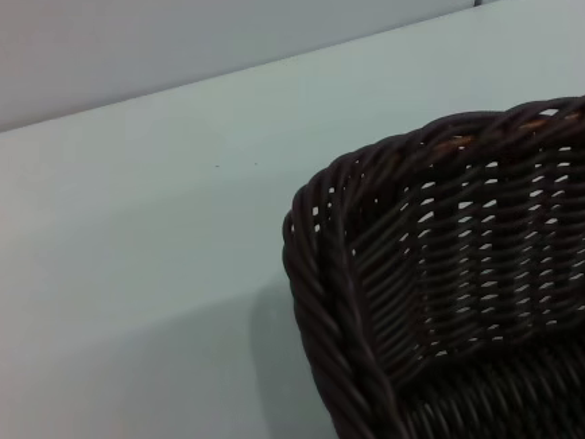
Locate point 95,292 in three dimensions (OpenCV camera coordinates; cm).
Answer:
(-10.8, 4.0, 44.8)

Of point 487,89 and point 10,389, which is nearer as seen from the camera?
point 10,389

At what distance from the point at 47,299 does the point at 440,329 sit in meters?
0.21

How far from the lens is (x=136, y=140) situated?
0.52 meters

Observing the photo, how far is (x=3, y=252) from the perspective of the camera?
1.533 ft

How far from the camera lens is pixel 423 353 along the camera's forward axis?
398mm

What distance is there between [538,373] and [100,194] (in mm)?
268

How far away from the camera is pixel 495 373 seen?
1.324ft

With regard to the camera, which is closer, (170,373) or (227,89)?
(170,373)

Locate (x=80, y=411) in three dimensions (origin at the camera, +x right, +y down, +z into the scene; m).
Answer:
(-0.104, 0.095, 0.404)

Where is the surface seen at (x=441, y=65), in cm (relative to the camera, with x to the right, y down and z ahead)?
(9.9, -10.3, 55.0)

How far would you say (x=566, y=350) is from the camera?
1.345ft

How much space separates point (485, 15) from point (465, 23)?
1.6 centimetres

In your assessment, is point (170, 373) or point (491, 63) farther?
point (491, 63)

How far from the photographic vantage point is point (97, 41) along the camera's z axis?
497 millimetres

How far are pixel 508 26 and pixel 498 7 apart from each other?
0.02 m

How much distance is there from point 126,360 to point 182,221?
93 mm

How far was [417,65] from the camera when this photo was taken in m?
0.55

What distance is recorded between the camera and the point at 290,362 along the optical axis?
0.42 m

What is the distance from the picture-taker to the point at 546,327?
412 mm

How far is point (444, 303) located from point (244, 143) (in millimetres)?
185
